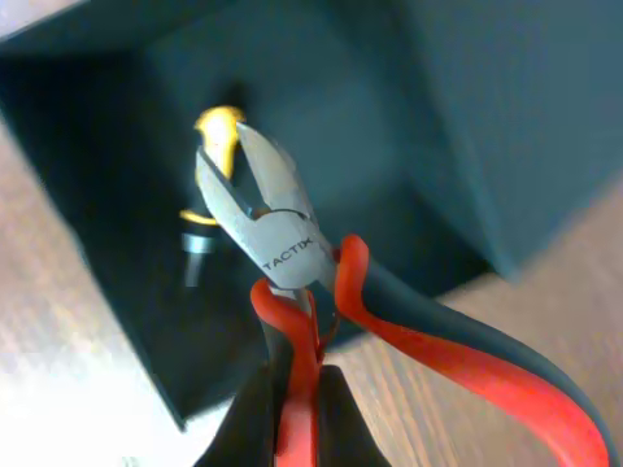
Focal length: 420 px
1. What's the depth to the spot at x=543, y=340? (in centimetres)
Looks like 31.9 centimetres.
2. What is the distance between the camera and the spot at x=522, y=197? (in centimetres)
The spot at x=522, y=197 sits about 21.8 centimetres away.
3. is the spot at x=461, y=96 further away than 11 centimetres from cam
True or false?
True
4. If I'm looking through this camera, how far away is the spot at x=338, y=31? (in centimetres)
About 26.1 centimetres.
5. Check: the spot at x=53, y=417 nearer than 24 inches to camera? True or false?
True
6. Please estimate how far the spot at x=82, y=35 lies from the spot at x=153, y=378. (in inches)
Around 6.6 inches.
